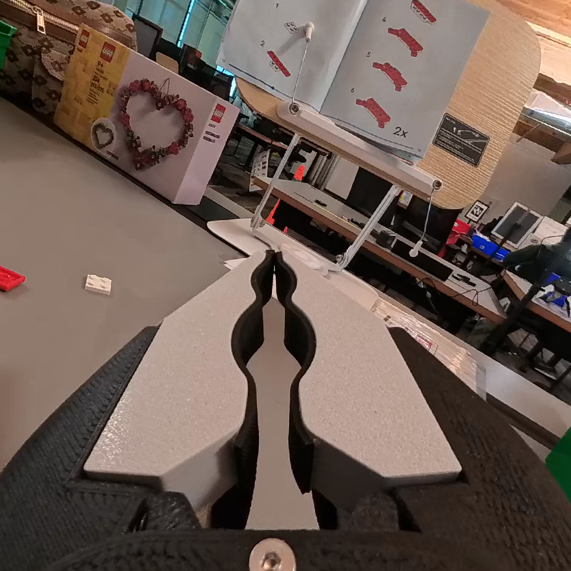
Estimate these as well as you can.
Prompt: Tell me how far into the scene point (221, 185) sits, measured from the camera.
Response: 400.5 cm.

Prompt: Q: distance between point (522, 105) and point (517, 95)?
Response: 1.5 cm.

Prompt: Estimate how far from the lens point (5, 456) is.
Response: 15.0 cm.

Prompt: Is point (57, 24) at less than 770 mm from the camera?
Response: Yes.

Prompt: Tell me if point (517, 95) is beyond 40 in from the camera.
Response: No.

